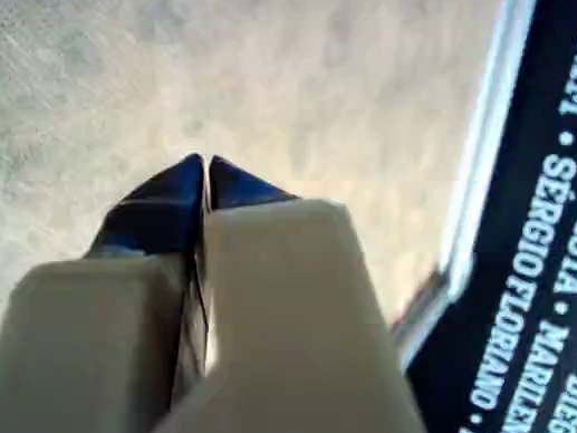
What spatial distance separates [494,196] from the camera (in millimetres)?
604

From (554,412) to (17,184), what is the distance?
2.226 ft

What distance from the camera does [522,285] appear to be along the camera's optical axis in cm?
62.2

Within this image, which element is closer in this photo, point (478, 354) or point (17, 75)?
point (17, 75)

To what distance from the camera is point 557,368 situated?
0.636 meters

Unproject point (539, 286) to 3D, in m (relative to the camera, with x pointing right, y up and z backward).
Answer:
(0.267, -0.074, -0.612)

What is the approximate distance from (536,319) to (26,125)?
0.609 meters

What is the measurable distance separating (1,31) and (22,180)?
0.036 metres

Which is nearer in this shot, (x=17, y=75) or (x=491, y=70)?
(x=17, y=75)

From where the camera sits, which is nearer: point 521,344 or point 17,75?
point 17,75

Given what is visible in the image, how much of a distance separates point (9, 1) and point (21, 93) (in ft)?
0.066

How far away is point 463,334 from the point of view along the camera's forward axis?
687 millimetres

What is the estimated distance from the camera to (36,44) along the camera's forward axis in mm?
133

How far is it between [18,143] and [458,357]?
2.153 feet

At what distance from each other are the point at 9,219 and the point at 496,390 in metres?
0.667

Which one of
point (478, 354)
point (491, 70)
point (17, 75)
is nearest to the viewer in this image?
point (17, 75)

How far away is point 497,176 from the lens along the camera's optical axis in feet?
1.951

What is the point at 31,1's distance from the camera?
0.424 ft

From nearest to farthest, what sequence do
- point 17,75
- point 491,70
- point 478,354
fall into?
point 17,75
point 491,70
point 478,354

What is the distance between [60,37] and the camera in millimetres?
138

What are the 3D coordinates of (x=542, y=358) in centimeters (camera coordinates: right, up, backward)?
(28.5, -15.9, -64.1)

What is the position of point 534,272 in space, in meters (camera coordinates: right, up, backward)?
(0.260, -0.060, -0.611)

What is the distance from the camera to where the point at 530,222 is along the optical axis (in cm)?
59.3
